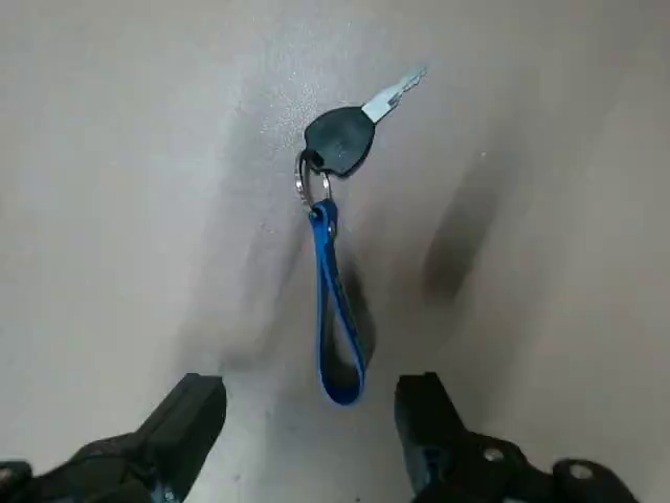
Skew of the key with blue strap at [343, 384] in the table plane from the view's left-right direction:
84 deg
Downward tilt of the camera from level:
80 deg
